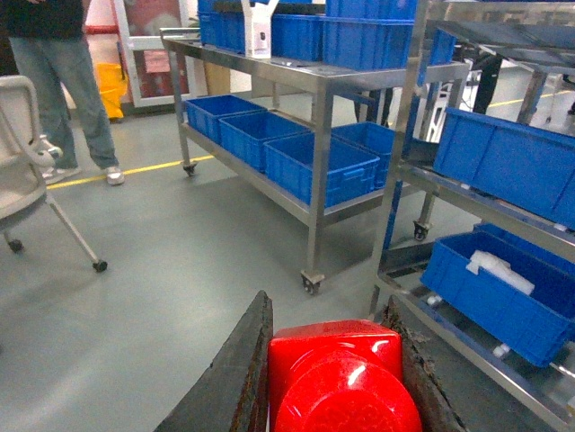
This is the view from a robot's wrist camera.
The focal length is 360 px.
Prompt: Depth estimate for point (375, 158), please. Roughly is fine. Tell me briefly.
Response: Roughly 1.5 metres.

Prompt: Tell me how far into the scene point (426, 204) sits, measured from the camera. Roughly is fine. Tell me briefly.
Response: Roughly 1.8 metres from the viewpoint.

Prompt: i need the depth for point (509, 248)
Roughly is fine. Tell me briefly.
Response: 1.3 metres, roughly.

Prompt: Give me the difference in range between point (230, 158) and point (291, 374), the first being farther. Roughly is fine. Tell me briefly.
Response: Looks like 1.8 metres.

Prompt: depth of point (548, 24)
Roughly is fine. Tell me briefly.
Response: It's 0.7 metres away.

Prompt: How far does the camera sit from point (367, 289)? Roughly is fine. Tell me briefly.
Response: About 1.3 metres.

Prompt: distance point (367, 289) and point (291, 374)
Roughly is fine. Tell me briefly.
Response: It's about 1.3 metres.

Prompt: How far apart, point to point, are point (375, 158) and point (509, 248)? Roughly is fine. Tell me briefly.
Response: It comes to 0.6 metres.

